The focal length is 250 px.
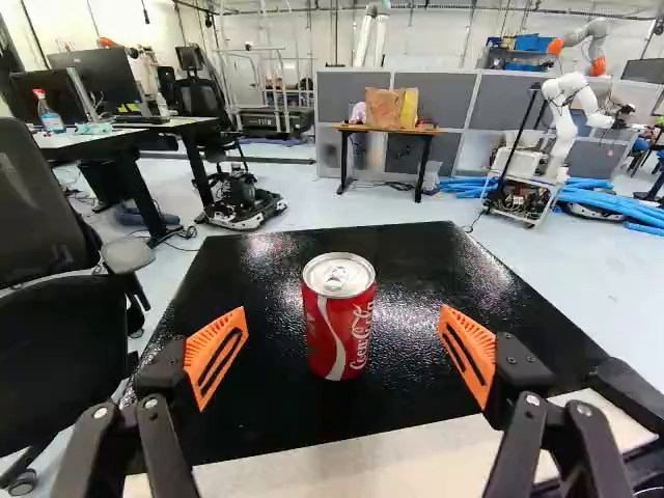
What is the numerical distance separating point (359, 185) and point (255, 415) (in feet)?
10.406

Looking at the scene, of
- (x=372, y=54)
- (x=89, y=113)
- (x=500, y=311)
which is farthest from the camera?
(x=372, y=54)

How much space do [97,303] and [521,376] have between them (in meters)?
1.002

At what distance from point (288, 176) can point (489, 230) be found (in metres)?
2.500

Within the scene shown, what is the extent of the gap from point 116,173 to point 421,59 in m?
6.778

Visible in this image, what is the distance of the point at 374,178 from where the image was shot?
10.470ft

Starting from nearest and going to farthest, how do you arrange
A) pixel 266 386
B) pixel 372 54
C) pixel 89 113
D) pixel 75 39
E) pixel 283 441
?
pixel 283 441 → pixel 266 386 → pixel 89 113 → pixel 372 54 → pixel 75 39

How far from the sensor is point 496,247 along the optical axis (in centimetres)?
200.0

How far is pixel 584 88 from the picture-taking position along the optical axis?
182.4 cm

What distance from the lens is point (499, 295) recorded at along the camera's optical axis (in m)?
0.319

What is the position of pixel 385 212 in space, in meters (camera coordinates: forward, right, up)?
(2.511, 0.444, 0.484)

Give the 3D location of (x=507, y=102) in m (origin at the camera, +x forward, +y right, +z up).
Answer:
(2.516, 1.712, 1.627)

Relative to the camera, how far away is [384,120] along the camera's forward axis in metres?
2.129

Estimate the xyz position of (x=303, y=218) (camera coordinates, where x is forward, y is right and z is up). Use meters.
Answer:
(2.330, -0.356, 0.391)

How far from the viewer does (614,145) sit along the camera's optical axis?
2603 mm

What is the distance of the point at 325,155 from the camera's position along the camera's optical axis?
3202 millimetres

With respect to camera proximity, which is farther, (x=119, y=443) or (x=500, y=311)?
(x=500, y=311)

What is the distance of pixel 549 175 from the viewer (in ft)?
7.111

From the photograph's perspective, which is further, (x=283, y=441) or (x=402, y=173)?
(x=402, y=173)

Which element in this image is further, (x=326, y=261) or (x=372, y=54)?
(x=372, y=54)

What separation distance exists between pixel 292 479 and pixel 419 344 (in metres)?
0.157

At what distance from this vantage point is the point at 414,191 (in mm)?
3021

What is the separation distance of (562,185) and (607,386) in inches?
100.99
